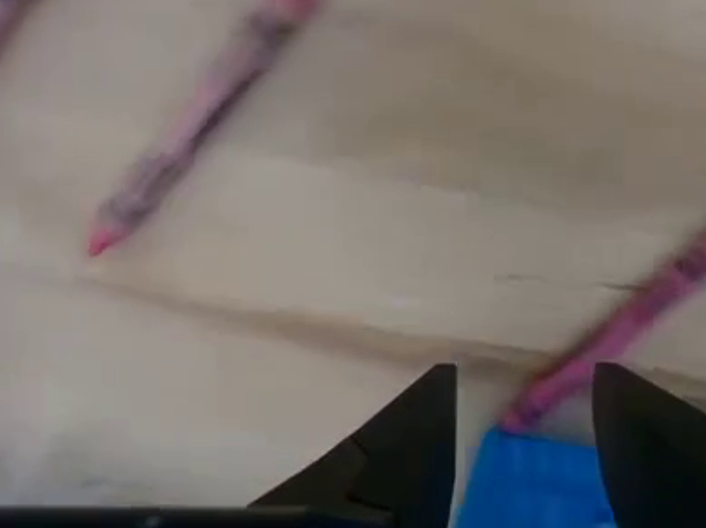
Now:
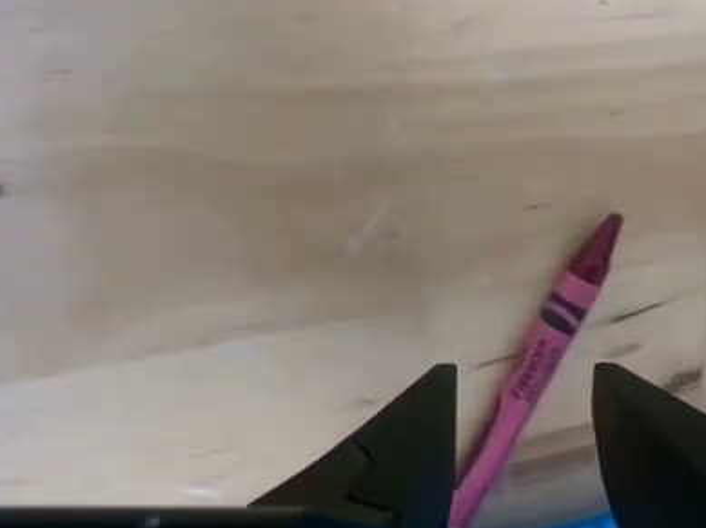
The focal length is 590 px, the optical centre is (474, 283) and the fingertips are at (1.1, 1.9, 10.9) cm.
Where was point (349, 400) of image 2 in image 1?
[501, 272]
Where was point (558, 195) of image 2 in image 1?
out of view
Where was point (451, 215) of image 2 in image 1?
[642, 155]
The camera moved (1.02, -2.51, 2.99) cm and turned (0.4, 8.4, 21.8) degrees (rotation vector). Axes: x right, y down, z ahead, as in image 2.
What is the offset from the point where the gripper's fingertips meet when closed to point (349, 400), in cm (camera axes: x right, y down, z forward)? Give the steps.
Match in image 1: (501, 272)
Lens distortion: small
With the camera's turn undone = (501, 272) rotated by (-0.4, -8.4, -21.8) degrees = (411, 283)
Shift in y = 283 - 400 = -117 px
Pixels from centre = 283 - 283 = 0 px
Depth = (focal length * move down - pixels from centre * move ahead) / shift = (590 * (-2.51) - 0 * 2.99) / (-117) = (-1480.9 - 0) / (-117) = -1480.9 / (-117) = 12.7 cm
Right of the camera = (x - centre x) * depth / focal length = (349 - 474) * 12.7 / 590 = -2.7 cm
Down from the camera = (y - centre y) * depth / focal length = (400 - 283) * 12.7 / 590 = 2.5 cm
Offset = (right, down, depth) - fingertips = (-2.7, 2.5, 12.7) - (1.1, 1.9, 10.9) = (-3.8, 0.6, 1.8) cm
Between the fingers? maybe
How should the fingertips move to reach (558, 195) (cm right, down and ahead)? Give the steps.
Match in image 1: out of view, so can't triangulate
Estimated depth ~ 11.5 cm
Right of the camera = (x - centre x) * depth / focal length = (558 - 474) * 11.5 / 590 = 1.6 cm
Down from the camera = (y - centre y) * depth / focal length = (195 - 283) * 11.5 / 590 = -1.7 cm
Offset = (right, down, depth) - fingertips = (1.6, -1.7, 11.5) - (1.1, 1.9, 10.9) = (0.5, -3.6, 0.6) cm
Between the fingers? no
